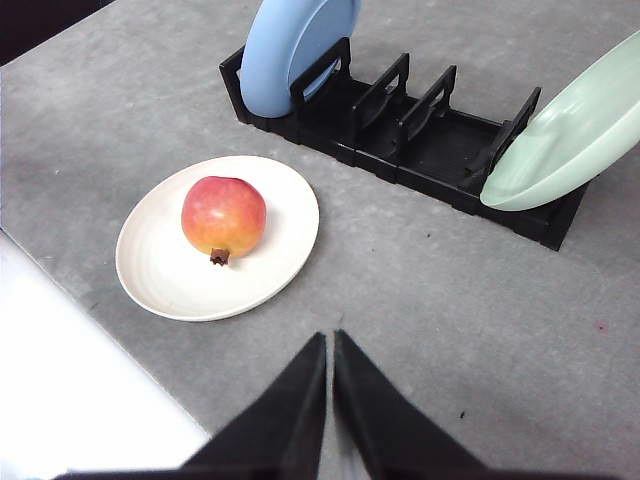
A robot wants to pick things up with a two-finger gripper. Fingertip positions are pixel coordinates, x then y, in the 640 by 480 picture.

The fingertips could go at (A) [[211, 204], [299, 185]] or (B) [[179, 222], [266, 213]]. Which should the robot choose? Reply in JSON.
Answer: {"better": "B", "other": "finger_hits_object"}

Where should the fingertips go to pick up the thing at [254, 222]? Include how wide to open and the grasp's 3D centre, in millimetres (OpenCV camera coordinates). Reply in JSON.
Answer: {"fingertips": [[177, 226], [268, 206]], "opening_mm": 89, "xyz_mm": [-101, -21, 431]}

